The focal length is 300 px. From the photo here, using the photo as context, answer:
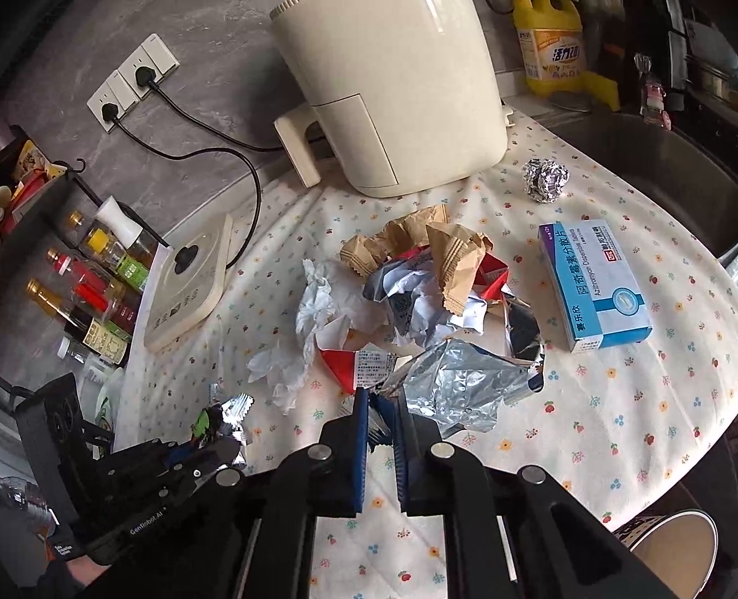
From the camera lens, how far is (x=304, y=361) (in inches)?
7.73

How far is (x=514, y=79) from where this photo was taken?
0.39 meters

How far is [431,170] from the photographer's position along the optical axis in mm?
285

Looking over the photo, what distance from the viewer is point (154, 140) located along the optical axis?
14.16 inches

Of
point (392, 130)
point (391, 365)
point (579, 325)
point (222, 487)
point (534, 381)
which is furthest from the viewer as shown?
point (392, 130)

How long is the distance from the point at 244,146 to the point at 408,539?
1.775ft

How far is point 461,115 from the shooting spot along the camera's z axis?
0.785ft

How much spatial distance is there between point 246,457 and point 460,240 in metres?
0.23

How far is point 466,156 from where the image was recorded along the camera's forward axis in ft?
0.90

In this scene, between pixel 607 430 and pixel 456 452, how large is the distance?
0.14 metres

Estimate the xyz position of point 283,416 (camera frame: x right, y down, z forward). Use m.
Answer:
(-0.069, 0.093, 0.220)

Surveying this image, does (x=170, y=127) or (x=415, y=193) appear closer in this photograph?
(x=415, y=193)

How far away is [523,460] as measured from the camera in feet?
0.46

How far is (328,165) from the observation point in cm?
41.0

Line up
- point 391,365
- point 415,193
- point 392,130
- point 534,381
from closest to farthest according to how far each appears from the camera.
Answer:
1. point 534,381
2. point 391,365
3. point 392,130
4. point 415,193

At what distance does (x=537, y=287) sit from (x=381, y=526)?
0.662 feet

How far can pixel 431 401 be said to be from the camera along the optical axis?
127mm

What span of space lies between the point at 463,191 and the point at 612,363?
21.6 cm

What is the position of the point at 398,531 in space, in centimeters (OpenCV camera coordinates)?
(1.8, 14.2, 14.2)

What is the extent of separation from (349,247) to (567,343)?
0.17 m

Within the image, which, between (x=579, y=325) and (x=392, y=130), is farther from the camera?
(x=392, y=130)

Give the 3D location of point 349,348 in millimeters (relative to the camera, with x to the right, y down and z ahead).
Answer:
(-13, 33, 199)

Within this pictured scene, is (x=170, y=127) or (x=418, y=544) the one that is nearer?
(x=418, y=544)
